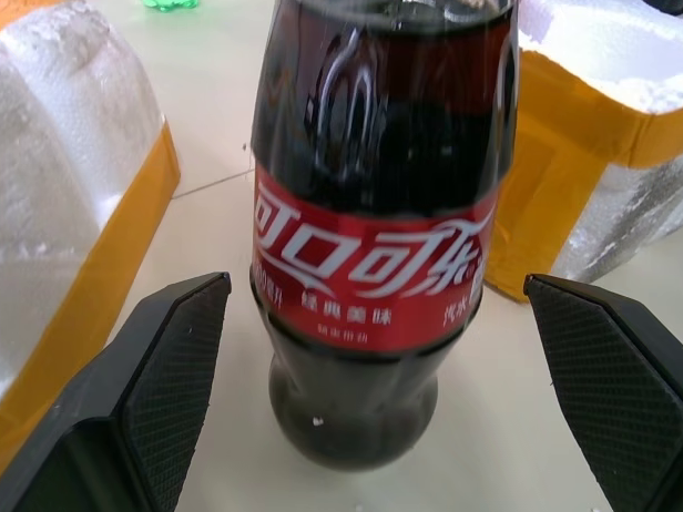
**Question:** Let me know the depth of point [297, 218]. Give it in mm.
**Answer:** 74 mm

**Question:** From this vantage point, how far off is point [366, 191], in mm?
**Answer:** 67 mm

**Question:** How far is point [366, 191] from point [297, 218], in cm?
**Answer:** 1.4 cm

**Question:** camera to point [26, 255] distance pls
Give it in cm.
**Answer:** 12.9 cm

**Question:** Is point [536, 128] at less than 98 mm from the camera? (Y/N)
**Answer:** N

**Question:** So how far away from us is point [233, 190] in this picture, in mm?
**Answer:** 251 mm

